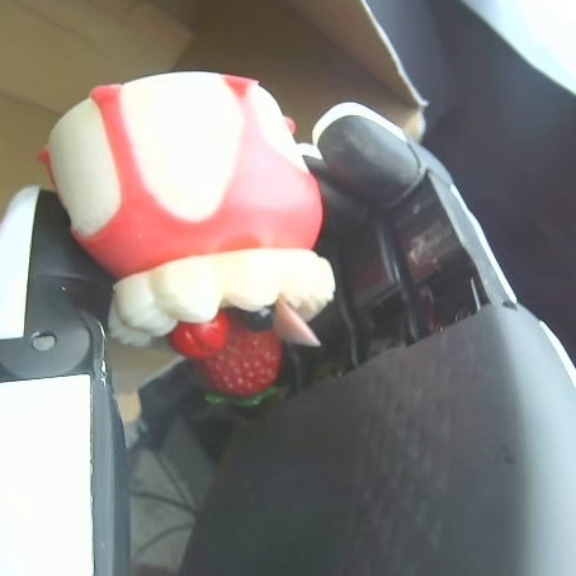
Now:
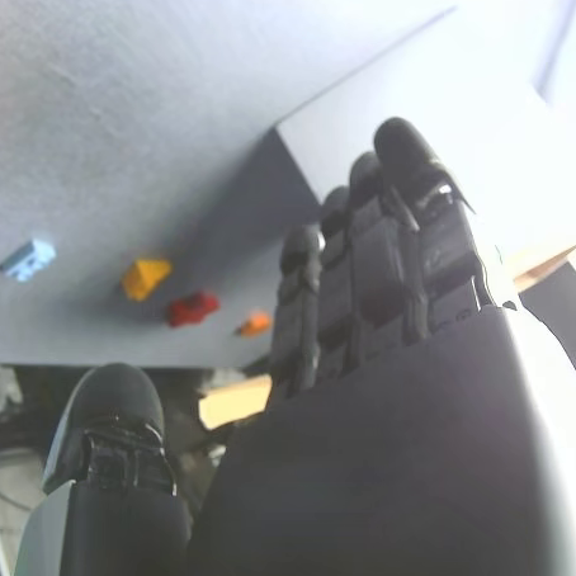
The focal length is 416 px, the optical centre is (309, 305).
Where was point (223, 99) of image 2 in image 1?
out of view
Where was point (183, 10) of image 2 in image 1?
out of view
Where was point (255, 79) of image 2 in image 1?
out of view
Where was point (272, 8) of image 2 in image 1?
out of view
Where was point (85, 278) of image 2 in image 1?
out of view
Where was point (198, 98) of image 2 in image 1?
out of view
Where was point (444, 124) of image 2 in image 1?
out of view
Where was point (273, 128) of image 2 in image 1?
out of view
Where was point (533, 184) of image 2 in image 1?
out of view
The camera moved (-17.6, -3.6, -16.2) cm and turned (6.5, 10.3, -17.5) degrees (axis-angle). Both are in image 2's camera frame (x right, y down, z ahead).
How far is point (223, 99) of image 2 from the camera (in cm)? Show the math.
Same point in image 1: out of view, so can't triangulate
Depth ≈ 24.7 cm
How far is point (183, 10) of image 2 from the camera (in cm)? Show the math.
Same point in image 1: out of view, so can't triangulate
Depth ≈ 19.0 cm
